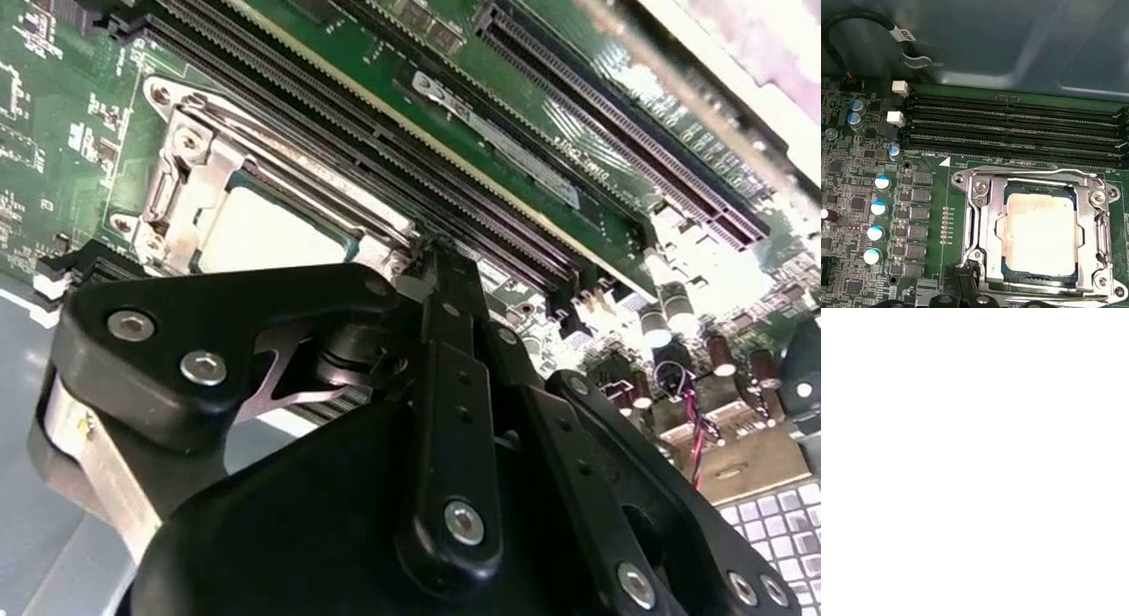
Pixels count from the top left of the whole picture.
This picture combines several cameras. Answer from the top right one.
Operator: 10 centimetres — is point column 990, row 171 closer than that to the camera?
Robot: No.
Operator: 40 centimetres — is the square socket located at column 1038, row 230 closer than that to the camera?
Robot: Yes.
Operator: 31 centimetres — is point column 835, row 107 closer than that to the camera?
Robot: Yes.
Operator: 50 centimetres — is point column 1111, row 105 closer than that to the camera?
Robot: Yes.
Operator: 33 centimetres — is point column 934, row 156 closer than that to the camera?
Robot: Yes.
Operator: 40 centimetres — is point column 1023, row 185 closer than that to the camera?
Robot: Yes.
